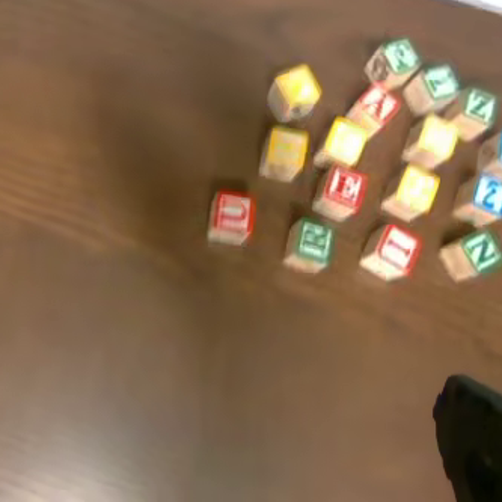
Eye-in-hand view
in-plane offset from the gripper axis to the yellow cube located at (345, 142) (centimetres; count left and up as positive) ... -12.2, -3.9
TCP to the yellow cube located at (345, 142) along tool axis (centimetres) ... 32.1
